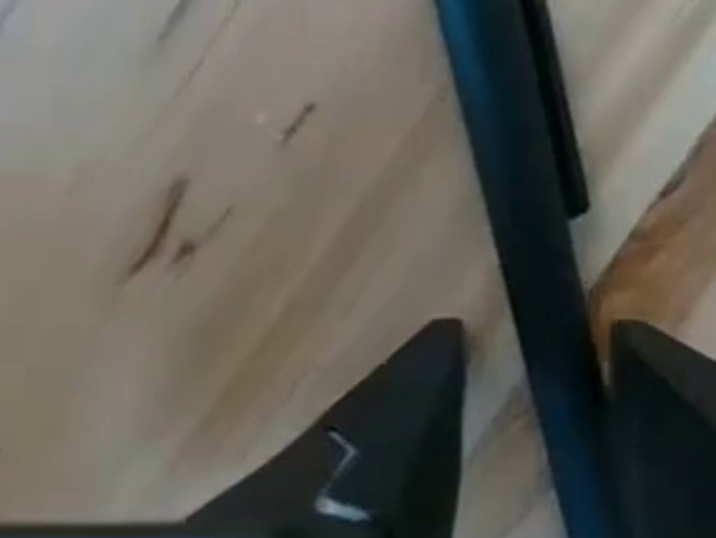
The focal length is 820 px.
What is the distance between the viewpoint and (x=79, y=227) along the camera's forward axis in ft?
0.334

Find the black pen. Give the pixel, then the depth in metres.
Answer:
(518, 214), 0.098 metres

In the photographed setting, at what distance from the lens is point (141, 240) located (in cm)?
10.3

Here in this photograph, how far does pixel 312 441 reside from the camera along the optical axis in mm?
73

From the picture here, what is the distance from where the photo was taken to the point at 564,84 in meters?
0.103

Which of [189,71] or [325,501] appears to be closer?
[325,501]

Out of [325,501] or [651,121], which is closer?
[325,501]

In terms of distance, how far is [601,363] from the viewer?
10.9cm

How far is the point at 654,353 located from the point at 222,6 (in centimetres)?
6.4

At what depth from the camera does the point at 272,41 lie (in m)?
0.098

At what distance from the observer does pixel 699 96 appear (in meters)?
0.105

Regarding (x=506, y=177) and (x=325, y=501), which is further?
(x=506, y=177)

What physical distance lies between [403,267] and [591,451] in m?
0.034

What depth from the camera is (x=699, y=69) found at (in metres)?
0.104

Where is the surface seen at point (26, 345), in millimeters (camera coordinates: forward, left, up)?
(105, 39, -9)

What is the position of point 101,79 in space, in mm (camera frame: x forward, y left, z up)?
(98, 29, 22)

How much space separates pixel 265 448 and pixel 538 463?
0.038 metres

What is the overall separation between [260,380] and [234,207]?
0.075ft
